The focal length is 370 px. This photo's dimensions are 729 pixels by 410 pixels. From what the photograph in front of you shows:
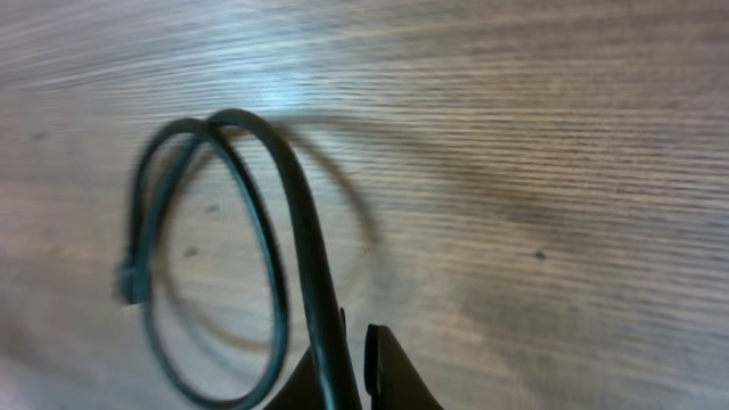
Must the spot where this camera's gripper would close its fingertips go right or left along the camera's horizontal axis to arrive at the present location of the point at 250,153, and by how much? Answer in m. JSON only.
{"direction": "left", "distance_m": 0.044}

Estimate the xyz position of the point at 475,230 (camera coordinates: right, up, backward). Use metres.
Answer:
(0.037, -0.009, -0.120)

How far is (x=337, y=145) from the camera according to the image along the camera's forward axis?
0.13m

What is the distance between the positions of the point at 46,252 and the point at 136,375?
92mm

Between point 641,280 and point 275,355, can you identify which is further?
point 275,355

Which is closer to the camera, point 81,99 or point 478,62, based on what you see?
point 478,62

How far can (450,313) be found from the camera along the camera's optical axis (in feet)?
0.42

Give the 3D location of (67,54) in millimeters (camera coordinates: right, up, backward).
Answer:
(-143, 73, -178)

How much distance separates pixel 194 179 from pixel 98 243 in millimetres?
83

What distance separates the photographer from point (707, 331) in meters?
0.10

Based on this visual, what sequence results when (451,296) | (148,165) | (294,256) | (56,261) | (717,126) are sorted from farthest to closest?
(56,261)
(148,165)
(294,256)
(451,296)
(717,126)

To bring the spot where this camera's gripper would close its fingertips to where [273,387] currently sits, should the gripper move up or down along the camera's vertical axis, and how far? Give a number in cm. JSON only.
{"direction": "down", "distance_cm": 4.9}

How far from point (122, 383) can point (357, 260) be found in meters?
0.18

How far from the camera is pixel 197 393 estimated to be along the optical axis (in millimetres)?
190

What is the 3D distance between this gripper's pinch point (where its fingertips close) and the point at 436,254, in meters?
0.04

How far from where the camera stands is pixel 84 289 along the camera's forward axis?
0.692 ft

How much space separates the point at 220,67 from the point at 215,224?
2.59 inches

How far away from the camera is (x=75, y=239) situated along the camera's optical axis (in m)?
0.20

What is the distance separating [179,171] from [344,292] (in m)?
0.09

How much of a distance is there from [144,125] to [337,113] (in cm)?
9.8

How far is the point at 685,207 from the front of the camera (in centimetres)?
9.7

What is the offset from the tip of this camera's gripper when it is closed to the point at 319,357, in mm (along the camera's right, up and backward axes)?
(-8, 6, 25)

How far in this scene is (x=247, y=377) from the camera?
0.568 feet

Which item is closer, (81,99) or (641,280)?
(641,280)

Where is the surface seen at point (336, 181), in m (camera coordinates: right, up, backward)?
(-0.009, 0.008, -0.135)

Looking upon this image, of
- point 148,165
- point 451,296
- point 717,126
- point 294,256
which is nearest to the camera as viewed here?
point 717,126

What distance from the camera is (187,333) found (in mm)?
184
